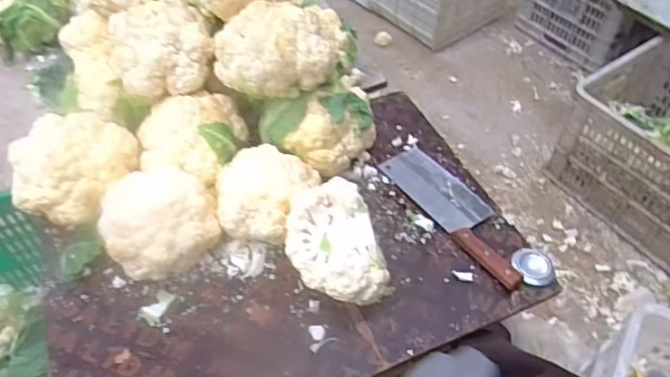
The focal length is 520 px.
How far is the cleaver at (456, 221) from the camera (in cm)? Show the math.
Opposite edges: (392, 157), (521, 281)
Real size ≈ 29.6 cm
Apparent size = √((521 − 392)² + (281 − 157)²) = 179 px
Depth = focal length × real size ÷ apparent size = 520 × 29.6 ÷ 179 = 86.0 cm
